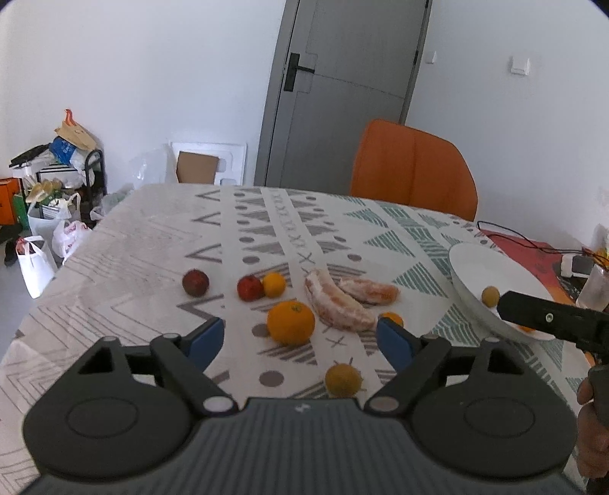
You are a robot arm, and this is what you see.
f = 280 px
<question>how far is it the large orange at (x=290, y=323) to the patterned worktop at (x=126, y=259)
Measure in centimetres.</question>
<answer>roughly 19.5 centimetres</answer>
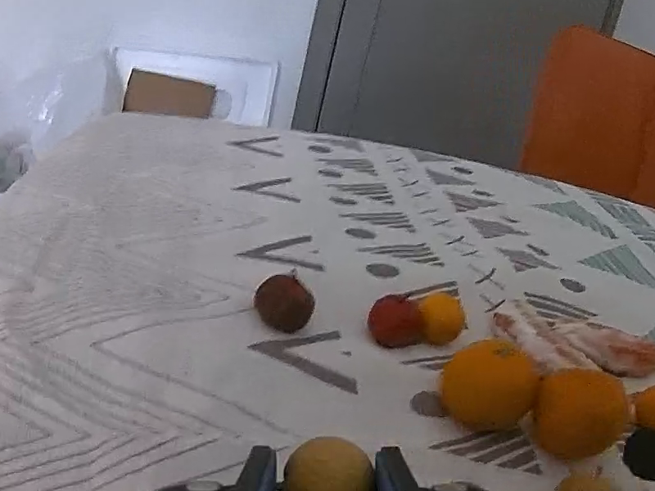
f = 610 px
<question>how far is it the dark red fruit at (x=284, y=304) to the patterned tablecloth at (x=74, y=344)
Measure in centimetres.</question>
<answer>roughly 8.8 centimetres</answer>
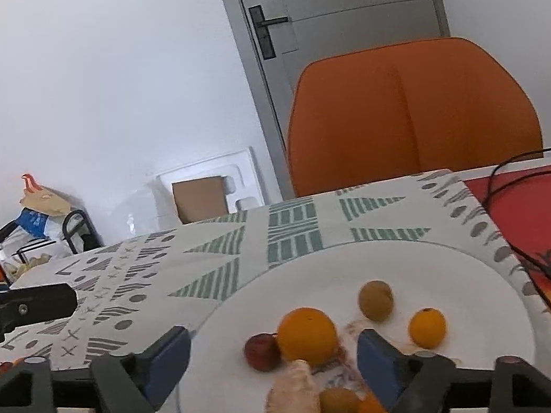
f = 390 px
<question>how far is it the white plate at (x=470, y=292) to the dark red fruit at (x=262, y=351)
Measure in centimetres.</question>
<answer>roughly 13.7 centimetres</answer>
